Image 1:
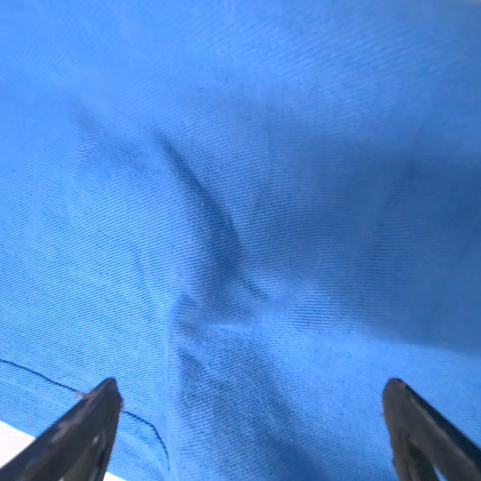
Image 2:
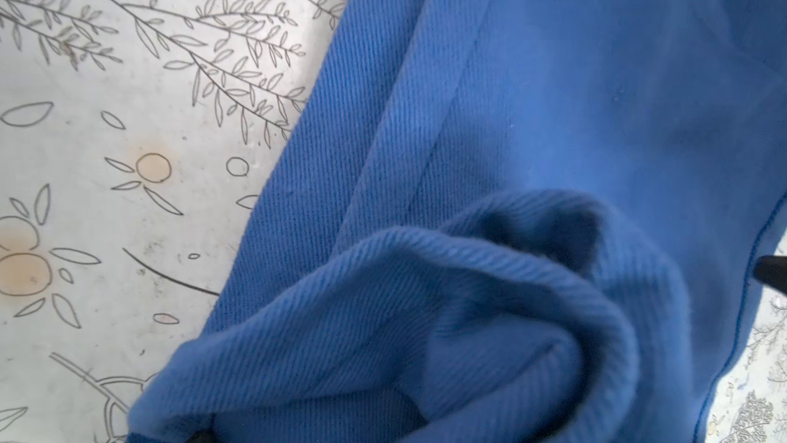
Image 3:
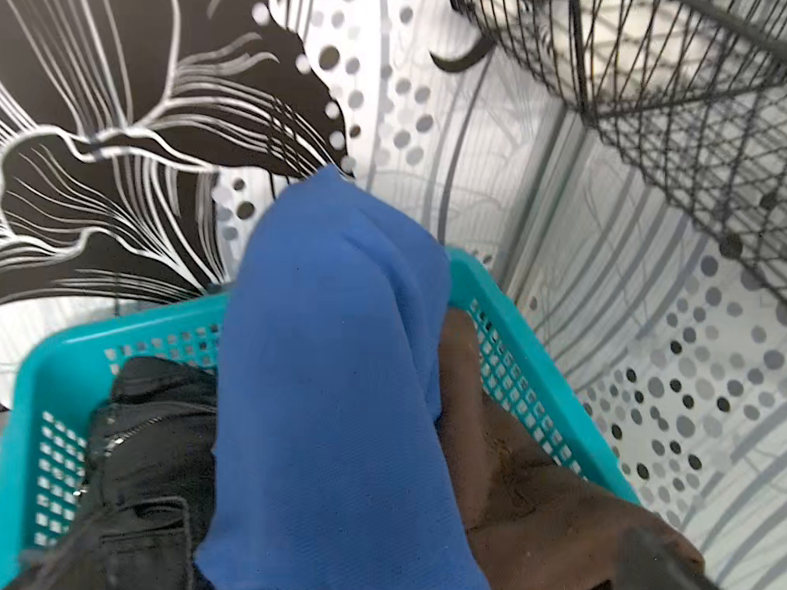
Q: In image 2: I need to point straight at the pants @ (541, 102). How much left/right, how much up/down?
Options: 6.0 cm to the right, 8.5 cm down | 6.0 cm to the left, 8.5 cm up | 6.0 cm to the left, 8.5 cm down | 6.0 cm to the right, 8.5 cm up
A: 6.0 cm to the right, 8.5 cm up
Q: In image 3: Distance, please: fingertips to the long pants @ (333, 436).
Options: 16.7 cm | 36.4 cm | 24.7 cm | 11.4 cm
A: 11.4 cm
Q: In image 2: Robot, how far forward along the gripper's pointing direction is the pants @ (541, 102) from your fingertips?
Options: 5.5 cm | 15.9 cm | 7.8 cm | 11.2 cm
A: 5.5 cm
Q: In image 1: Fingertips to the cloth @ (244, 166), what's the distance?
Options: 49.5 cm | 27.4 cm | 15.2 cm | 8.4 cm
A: 8.4 cm
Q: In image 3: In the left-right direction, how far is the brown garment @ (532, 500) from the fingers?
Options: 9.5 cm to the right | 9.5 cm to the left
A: 9.5 cm to the right
